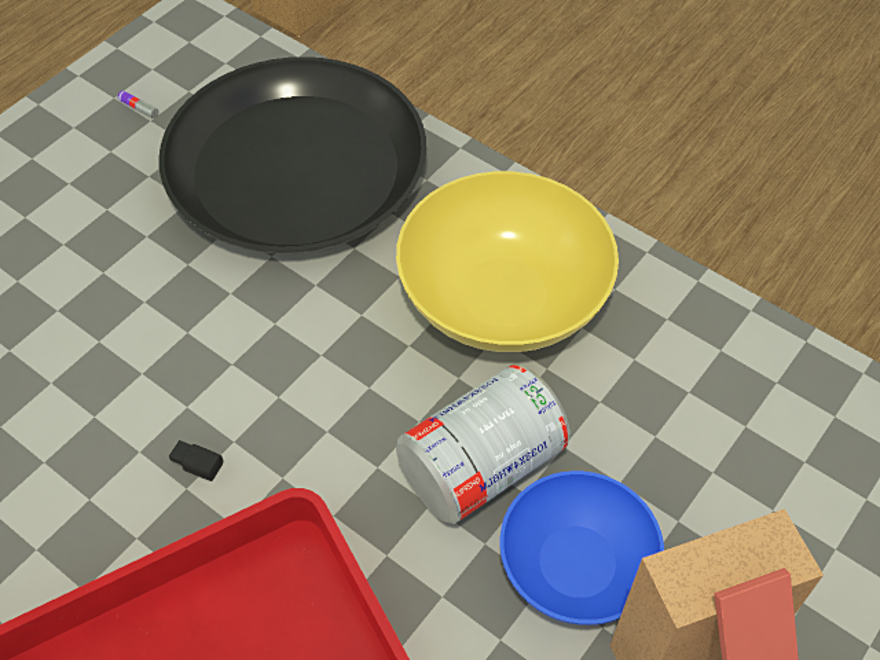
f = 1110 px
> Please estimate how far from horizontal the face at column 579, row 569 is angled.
0°.
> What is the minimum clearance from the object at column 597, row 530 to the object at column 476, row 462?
0.9 centimetres.
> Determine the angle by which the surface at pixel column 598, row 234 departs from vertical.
20°.
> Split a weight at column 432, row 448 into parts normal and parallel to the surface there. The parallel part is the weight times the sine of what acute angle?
3°.
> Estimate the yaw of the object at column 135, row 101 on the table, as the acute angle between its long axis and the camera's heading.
56°.
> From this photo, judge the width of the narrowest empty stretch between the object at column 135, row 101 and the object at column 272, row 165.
4.1 centimetres.
